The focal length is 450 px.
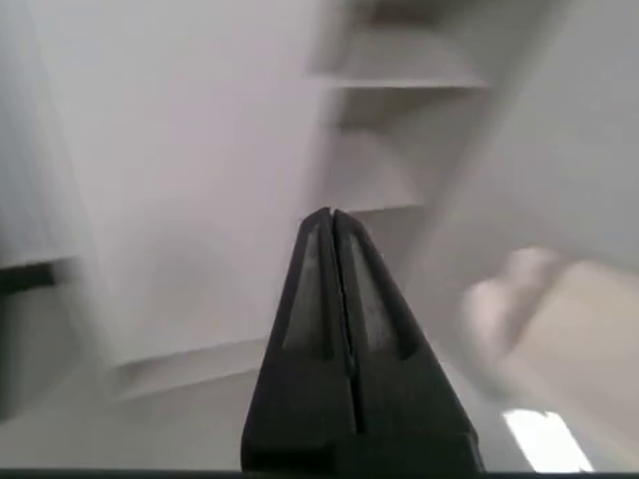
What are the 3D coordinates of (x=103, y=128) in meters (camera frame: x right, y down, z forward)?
(-0.171, -0.088, 0.343)

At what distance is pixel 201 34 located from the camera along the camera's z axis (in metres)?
0.324

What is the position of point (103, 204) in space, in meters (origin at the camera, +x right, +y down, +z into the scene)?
(-0.199, -0.033, 0.399)

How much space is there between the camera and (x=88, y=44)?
29.5cm

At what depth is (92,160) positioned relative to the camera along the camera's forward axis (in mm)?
360

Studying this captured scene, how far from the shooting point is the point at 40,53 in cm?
28.7

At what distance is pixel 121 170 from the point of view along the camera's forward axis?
379 mm

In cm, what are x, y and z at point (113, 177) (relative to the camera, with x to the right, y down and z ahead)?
(-18.1, -5.5, 38.1)

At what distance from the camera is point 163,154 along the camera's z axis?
38.5cm

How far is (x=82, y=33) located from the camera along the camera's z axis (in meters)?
0.289

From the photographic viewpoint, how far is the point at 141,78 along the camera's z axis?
0.328 metres

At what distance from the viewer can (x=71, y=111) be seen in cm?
32.3
